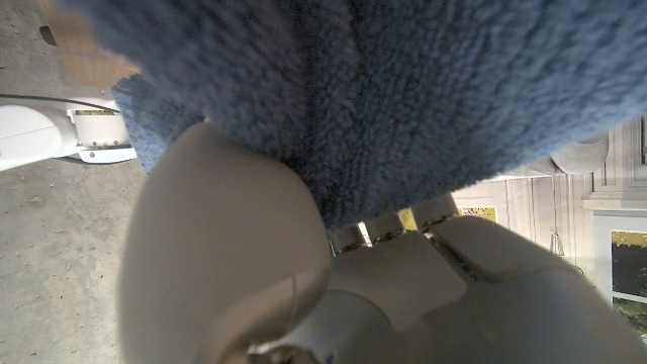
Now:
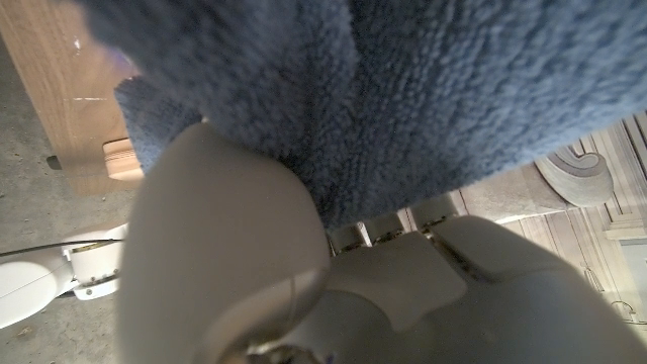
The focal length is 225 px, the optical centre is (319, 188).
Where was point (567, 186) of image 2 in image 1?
[562, 151]
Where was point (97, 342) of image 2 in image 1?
[101, 223]
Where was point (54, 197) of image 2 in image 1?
[53, 80]
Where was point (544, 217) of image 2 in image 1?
[530, 180]
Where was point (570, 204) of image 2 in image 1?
[559, 170]
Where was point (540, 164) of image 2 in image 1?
hidden
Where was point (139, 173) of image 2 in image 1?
hidden
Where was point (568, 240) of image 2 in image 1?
[546, 204]
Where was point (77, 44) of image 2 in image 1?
out of view
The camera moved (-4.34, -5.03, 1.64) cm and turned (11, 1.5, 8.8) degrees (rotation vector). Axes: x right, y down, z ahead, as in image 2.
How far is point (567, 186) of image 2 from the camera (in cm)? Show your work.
Same point in image 1: (562, 151)
Lens distortion: small
With the camera's turn undone = (562, 151) rotated by (-11, -1.5, -8.8) degrees = (539, 161)
Disparity in x = 539 - 567 = -28 px
Pixels from centre = 539 - 319 = 220 px
Depth = (focal length * move right - pixels from centre * move ahead) / disparity = (225 * (-4.34) - 220 * 1.64) / (-28) = (-976.5 - 360.8) / (-28) = -1337.3 / (-28) = 47.8 cm
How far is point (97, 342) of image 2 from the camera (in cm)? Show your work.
Same point in image 1: (101, 223)
Lens distortion: small, but non-square pixels can throw off triangulation
Depth by eye ≈ 54.6 cm
